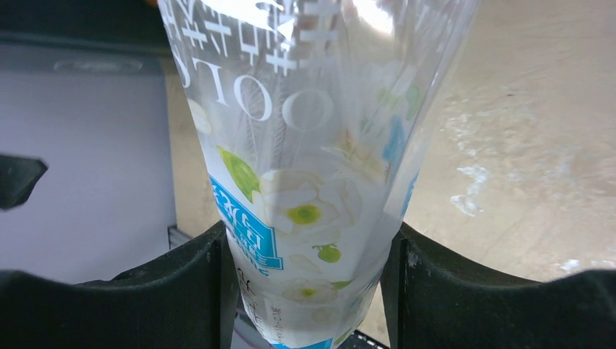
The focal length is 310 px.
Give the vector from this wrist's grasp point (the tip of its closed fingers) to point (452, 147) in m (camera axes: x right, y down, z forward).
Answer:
(0.163, -0.052, 0.215)

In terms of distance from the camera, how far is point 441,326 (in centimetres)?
6.7

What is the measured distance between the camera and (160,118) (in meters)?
0.836

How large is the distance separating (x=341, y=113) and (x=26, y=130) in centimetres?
84.1

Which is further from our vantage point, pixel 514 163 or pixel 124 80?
pixel 124 80

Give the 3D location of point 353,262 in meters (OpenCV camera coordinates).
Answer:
(0.011, 0.024, 0.091)

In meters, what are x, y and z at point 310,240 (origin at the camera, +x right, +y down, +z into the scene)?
(-0.001, 0.016, 0.083)

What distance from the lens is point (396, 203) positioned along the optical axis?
0.088m

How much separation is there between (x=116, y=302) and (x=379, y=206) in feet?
0.199

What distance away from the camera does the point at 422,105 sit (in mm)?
72

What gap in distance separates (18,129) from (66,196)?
0.168 metres

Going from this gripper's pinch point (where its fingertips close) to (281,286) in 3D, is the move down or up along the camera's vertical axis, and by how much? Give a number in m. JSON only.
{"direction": "down", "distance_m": 0.017}

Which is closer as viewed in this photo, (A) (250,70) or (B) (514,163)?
(A) (250,70)

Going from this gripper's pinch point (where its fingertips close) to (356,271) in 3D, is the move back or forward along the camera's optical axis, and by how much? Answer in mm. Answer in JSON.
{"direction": "back", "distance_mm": 55}

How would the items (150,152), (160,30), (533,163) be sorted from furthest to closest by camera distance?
(150,152), (160,30), (533,163)

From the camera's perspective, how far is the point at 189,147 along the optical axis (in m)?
0.777

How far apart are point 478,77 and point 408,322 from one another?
1.067 feet

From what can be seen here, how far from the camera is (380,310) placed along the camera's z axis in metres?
0.473

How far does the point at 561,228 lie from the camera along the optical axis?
12.12 inches

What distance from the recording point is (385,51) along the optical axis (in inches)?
2.42

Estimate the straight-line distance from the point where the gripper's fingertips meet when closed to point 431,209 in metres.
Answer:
0.287

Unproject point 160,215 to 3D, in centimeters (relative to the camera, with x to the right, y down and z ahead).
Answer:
(-43.9, 10.6, 89.7)

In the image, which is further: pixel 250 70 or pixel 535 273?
pixel 535 273

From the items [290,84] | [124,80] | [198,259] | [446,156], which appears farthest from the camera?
[124,80]

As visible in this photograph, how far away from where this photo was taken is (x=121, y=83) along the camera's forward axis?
754 mm

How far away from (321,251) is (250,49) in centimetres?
5.3

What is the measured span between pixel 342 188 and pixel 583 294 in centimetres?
4.8
